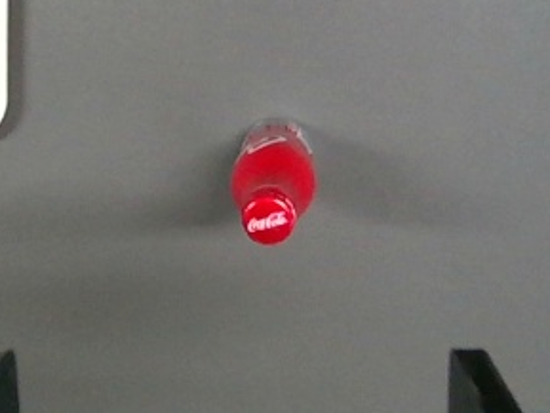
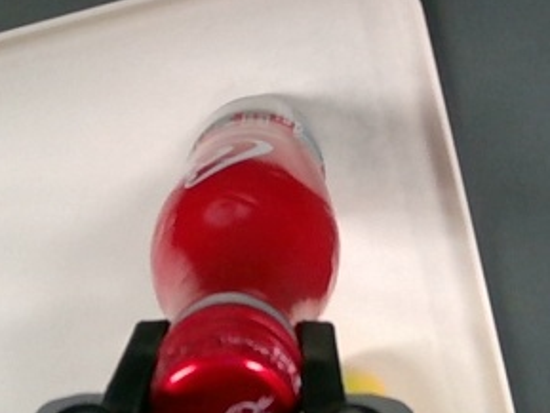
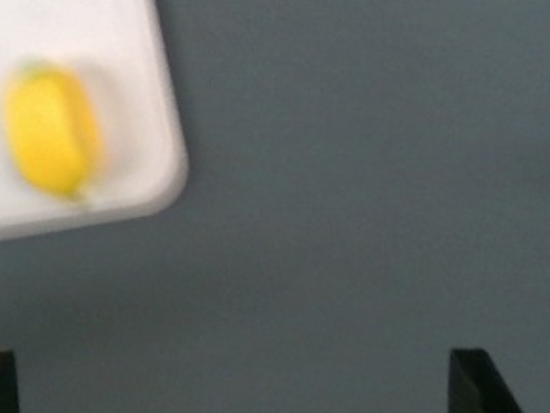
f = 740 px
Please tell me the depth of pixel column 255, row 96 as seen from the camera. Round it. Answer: Somewhere near 45 cm.
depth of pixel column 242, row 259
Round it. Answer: 49 cm or so.
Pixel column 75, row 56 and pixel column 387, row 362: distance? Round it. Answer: Estimated: 29 cm.
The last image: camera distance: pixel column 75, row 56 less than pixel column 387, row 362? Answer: yes
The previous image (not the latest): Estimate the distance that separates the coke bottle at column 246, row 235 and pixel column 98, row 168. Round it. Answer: About 16 cm apart.
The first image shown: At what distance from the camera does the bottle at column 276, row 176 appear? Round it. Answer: 42 cm.
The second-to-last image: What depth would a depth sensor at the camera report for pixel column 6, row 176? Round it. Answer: The camera is 32 cm from pixel column 6, row 176.
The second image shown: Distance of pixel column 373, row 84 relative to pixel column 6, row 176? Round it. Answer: The distance is about 16 cm.
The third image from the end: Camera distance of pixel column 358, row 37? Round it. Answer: The depth is 53 cm.
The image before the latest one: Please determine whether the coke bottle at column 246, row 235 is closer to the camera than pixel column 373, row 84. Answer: yes
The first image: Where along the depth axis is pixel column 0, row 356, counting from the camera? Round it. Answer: It's 14 cm away.
